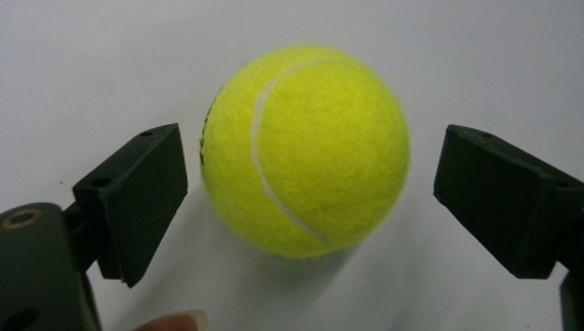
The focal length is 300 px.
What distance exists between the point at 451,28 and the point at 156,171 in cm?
18.4

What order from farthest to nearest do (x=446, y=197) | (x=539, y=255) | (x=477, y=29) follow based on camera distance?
1. (x=477, y=29)
2. (x=446, y=197)
3. (x=539, y=255)

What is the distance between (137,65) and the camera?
5.52 inches

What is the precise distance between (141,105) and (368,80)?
0.103 meters

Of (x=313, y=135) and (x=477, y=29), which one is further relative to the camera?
(x=477, y=29)

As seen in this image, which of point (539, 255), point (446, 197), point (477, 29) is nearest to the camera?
point (539, 255)

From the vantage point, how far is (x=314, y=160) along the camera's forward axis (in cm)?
7.2

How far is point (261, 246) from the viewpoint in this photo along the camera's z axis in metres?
0.088

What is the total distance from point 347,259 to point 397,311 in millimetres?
28

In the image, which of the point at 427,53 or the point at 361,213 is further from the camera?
the point at 427,53

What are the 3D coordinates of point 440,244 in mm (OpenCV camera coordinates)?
(66, 35, 132)

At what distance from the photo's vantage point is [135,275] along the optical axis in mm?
70

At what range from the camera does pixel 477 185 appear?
80mm

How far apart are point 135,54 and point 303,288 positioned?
0.131 m

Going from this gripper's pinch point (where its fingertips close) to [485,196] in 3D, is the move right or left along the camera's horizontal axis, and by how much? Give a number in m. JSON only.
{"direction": "right", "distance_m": 0.046}

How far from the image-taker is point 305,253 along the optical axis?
8.7 centimetres

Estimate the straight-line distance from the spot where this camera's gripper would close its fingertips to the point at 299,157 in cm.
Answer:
3.6

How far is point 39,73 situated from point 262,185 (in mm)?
128

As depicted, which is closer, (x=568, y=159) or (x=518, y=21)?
(x=568, y=159)

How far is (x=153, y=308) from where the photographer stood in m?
0.107

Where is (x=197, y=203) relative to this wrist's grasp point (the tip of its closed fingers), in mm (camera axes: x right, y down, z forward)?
(-43, 20, 15)

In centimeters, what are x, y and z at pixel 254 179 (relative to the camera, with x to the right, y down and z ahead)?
(-1.0, 0.4, 7.5)

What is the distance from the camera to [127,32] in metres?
0.146

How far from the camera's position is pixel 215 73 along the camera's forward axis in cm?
14.4

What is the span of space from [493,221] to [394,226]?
2.26 inches

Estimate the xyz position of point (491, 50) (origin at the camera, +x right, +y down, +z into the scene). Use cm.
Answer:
(11.8, -6.9, 17.7)

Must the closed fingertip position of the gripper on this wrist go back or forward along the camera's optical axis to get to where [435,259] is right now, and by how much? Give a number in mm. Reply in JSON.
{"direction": "forward", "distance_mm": 21}
